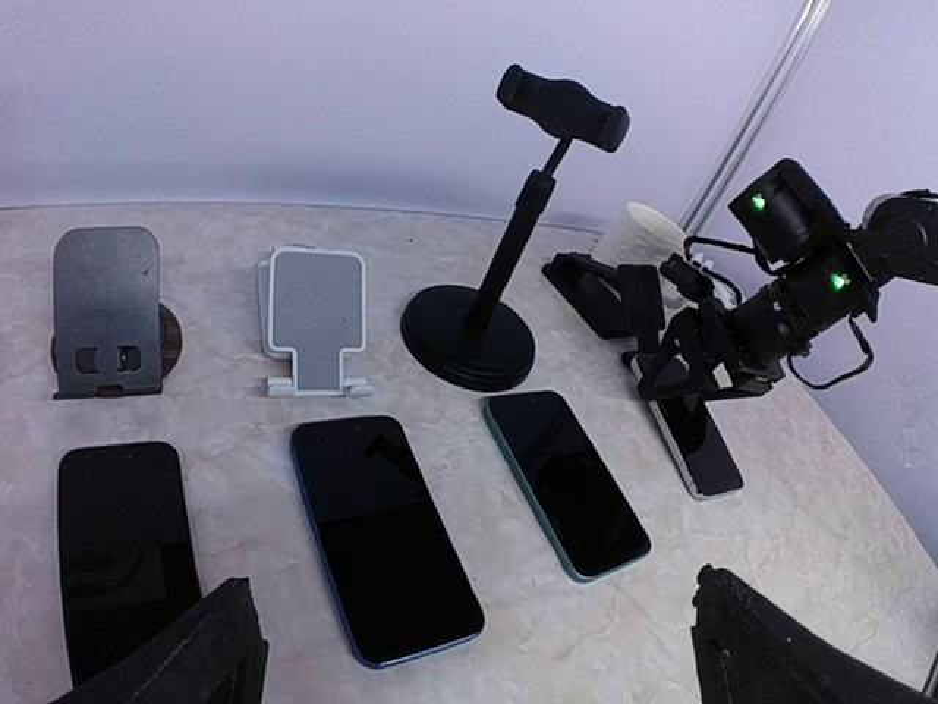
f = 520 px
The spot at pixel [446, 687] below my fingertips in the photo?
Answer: yes
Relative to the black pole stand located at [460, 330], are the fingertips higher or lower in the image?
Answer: lower
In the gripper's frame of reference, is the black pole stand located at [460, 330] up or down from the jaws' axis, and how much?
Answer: down: 75 mm
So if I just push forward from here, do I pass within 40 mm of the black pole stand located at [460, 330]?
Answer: no
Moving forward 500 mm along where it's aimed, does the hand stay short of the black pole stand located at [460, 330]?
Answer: no
